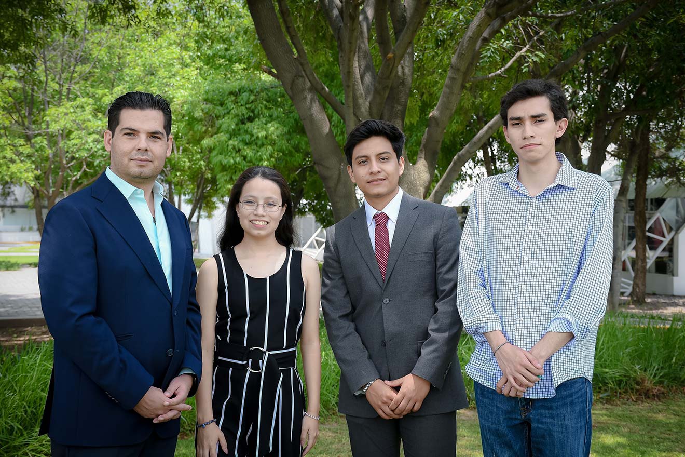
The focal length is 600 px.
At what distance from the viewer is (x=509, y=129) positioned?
2.82m

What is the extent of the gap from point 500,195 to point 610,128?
34.2 feet

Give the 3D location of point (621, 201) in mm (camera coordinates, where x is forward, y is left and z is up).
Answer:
(12875, -5952, 581)

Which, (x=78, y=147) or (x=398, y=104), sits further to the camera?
(x=78, y=147)

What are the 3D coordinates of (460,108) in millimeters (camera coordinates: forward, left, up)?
(11617, -2263, 2303)

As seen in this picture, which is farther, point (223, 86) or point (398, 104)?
point (223, 86)

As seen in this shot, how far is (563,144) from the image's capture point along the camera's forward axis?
1088 cm

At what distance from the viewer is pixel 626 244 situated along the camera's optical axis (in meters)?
19.7

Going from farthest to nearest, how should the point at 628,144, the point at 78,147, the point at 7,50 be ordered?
the point at 78,147, the point at 628,144, the point at 7,50

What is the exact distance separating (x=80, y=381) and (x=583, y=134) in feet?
40.8

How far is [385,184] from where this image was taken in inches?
120

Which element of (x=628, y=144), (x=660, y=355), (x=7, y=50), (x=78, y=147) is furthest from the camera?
(x=78, y=147)

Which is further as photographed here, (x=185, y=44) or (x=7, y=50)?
(x=185, y=44)

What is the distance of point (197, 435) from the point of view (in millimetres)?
2857

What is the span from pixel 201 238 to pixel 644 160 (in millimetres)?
30303

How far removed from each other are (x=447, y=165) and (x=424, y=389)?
46.8 ft

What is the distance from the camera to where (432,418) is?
288 centimetres

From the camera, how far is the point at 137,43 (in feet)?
66.1

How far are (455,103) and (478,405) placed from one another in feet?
14.2

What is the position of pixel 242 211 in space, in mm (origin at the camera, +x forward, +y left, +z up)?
(3051, 505, 88)

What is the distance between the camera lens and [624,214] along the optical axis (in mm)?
12859

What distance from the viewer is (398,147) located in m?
3.13

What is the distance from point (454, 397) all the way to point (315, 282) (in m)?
0.89
